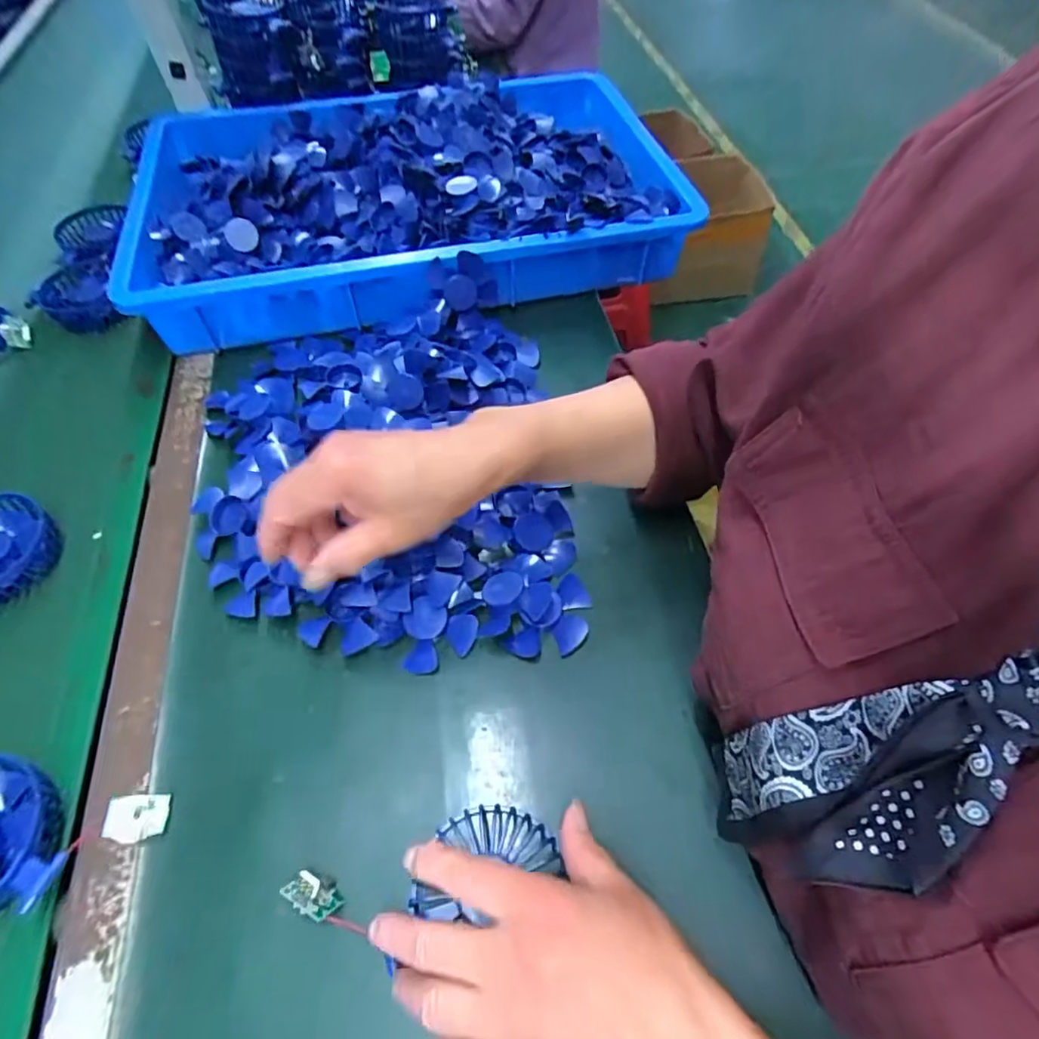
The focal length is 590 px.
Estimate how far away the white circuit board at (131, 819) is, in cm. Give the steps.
Opposite edges: (104, 820), (168, 820)
Actual size ≈ 3.8 cm
Size in pixels = 168 - 104 = 64 px
Distance = focal length · actual size / size in pixels = 590 · 3.8 / 64 = 35.0 cm
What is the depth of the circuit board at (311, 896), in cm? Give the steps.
Opposite edges: (295, 875), (335, 915)
Actual size ≈ 3.1 cm
Size in pixels = √((335 - 295)² + (915 - 875)²) = 57 px
Distance = focal length · actual size / size in pixels = 590 · 3.1 / 57 = 32.1 cm
